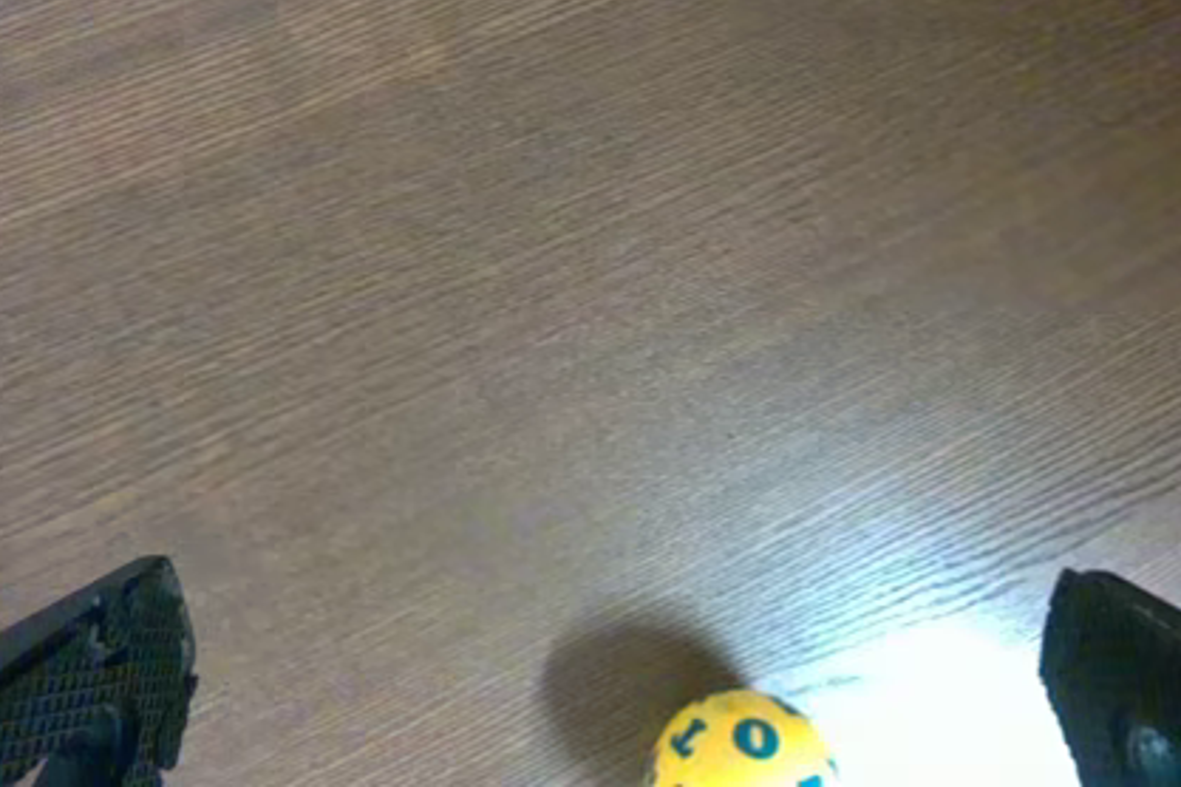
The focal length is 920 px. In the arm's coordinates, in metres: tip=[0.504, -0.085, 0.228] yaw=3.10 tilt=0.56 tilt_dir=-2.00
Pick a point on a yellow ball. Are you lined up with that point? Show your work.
Yellow ball: pixel (740, 743)
Where the gripper would land: (475, 428)
Gap right in the picture ≈ 0.084 m
Gap up in the picture ≈ -0.101 m
Picture right, in the arm's axes = (cos(yaw), sin(yaw)) = (cos(3.10), sin(3.10)) = (-0.999, 0.042)
Picture up, in the arm's axes = (-sin(yaw), cos(yaw)) = (-0.042, -0.999)
Move = gap right * picture right + gap up * picture up = 0.084 * (-0.999, 0.042) + (-0.101) * (-0.042, -0.999) = (-0.080, 0.104) m
Goal = tip + move = (0.504, -0.085) + (-0.080, 0.104) = (0.424, 0.019) m
Distance to move = sqrt((-0.080)^2 + 0.104^2) = 0.131 m
Lined up (within 0.02 m)? 0.131 >= 0.02, so no
